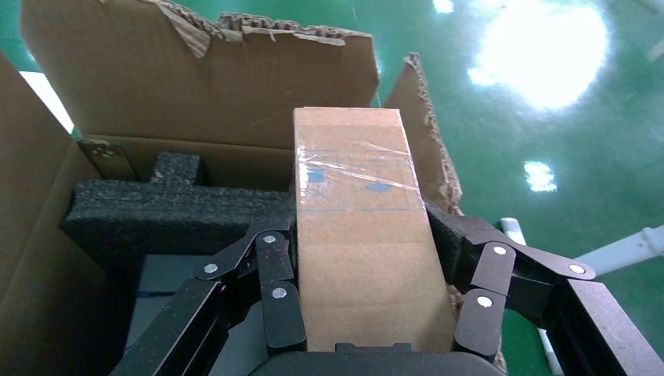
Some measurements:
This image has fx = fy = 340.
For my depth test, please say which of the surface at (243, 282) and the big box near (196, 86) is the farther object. The big box near (196, 86).
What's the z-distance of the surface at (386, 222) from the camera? 129 mm.
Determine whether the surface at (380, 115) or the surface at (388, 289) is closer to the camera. The surface at (388, 289).
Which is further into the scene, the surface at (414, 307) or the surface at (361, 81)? The surface at (361, 81).
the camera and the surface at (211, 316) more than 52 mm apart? Yes.
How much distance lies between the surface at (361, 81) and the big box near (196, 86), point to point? 126 mm.
